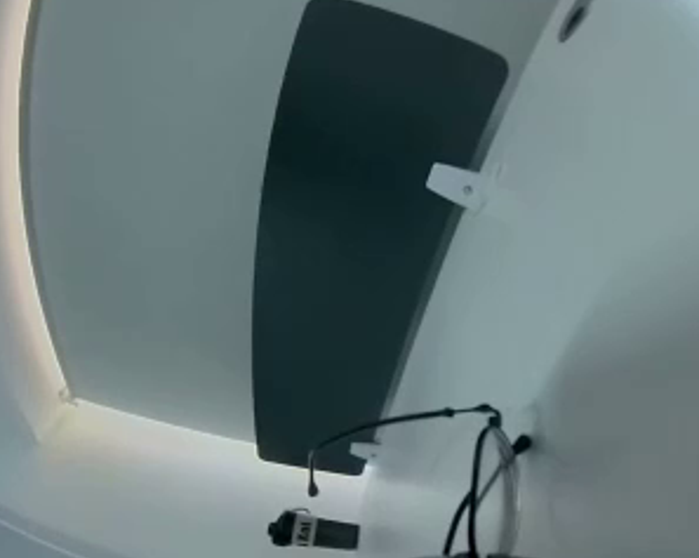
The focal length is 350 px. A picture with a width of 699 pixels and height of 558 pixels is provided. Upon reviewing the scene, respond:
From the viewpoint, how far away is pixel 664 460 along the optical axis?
64 mm

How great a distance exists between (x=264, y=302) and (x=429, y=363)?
0.272 metres

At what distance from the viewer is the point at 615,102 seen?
160 mm

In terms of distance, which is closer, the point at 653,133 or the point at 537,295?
the point at 653,133

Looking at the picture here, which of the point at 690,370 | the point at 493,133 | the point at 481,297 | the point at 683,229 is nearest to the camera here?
the point at 690,370

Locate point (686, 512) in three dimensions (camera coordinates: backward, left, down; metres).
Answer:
(-0.050, -0.085, 0.058)

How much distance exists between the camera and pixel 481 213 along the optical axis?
36.3cm

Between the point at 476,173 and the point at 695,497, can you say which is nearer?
the point at 695,497

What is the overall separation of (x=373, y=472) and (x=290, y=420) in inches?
7.94

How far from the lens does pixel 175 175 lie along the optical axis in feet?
2.313

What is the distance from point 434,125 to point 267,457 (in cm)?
69.8

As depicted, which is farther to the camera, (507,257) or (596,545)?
(507,257)

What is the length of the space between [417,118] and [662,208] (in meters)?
0.351

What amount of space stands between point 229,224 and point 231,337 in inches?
10.16

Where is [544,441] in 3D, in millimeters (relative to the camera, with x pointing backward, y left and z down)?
(-129, -84, 71)

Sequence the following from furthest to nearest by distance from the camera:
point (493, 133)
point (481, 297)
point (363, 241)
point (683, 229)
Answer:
point (363, 241)
point (493, 133)
point (481, 297)
point (683, 229)

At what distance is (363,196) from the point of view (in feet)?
1.529

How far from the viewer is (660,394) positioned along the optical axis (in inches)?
3.00

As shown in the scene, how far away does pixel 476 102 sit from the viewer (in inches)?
15.45

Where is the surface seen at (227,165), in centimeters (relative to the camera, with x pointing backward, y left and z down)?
(-67.9, 22.2, -20.3)

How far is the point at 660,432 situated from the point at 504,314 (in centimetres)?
15.6

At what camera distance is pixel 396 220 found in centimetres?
47.2

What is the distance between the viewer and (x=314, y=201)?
480 millimetres
